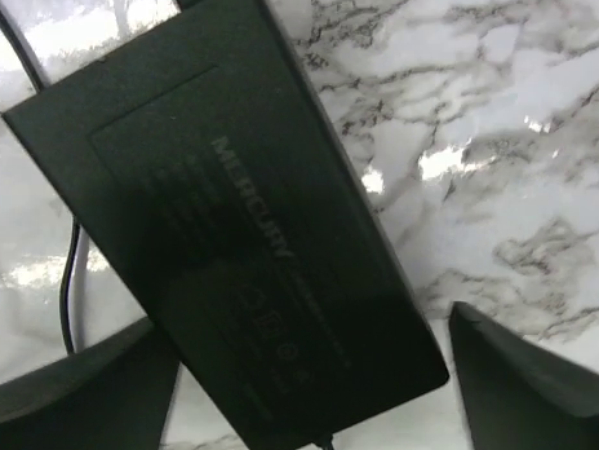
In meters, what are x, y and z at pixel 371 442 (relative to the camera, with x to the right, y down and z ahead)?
(0.026, 0.079, 0.178)

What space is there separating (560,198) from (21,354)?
175 mm

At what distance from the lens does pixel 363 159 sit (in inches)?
5.65

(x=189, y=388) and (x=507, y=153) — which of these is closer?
(x=507, y=153)

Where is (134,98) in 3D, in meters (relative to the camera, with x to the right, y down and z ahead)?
(-0.032, -0.024, 0.102)

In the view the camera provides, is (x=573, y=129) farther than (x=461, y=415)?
No

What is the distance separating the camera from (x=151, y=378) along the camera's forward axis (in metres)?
0.125

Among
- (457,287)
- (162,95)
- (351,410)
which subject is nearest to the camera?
(162,95)

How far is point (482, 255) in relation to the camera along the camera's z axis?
154 mm

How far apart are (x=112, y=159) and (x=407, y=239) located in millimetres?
86

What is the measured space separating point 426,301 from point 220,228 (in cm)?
7.9

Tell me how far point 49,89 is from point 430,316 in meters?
0.122

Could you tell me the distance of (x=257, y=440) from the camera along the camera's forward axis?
0.132 meters

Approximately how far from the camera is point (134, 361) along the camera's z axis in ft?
0.380

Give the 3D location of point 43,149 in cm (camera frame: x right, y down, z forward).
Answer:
(-5.1, -1.5, 10.6)

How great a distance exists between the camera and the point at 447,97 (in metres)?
0.138

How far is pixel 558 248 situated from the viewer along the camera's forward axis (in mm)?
153

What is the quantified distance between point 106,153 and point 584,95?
12.4 cm

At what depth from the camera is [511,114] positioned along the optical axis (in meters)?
0.139

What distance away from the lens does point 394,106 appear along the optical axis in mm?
139

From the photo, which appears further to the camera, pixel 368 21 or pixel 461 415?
pixel 461 415

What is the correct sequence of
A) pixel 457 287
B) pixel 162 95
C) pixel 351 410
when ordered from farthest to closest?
pixel 457 287
pixel 351 410
pixel 162 95

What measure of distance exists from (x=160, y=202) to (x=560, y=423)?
85mm
